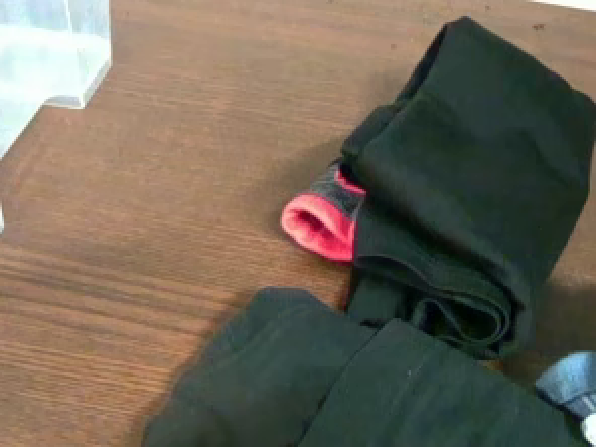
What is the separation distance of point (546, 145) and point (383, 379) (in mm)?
170

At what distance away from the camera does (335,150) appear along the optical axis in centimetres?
38.9

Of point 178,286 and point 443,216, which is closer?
point 443,216

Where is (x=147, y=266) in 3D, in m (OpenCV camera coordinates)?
(-0.070, 0.021, 0.311)

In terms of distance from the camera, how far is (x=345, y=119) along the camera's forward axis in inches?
16.31

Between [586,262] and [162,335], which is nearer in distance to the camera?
[162,335]

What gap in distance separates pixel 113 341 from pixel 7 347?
1.67 inches

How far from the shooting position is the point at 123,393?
25.9cm

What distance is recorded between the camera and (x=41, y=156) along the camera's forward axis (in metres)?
0.368

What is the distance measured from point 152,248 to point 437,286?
0.143m

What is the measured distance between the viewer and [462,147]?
11.80 inches

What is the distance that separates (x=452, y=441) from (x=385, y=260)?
7.7cm

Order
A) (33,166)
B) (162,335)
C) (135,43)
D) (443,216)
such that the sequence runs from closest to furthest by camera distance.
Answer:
(443,216) < (162,335) < (33,166) < (135,43)

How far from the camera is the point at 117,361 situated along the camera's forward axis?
10.65 inches

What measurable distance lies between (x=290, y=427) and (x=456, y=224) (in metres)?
0.099

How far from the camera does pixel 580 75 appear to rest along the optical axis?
48.0 cm

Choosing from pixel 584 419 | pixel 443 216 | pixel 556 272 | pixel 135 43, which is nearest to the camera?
pixel 584 419

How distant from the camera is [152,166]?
367 mm

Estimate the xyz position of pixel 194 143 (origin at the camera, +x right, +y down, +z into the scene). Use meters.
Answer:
(-0.059, -0.046, 0.385)

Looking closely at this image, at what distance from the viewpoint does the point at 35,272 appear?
304mm

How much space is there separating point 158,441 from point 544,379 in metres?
0.145

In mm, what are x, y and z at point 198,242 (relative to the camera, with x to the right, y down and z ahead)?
(-48, 10, 325)

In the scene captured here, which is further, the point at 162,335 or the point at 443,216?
the point at 162,335
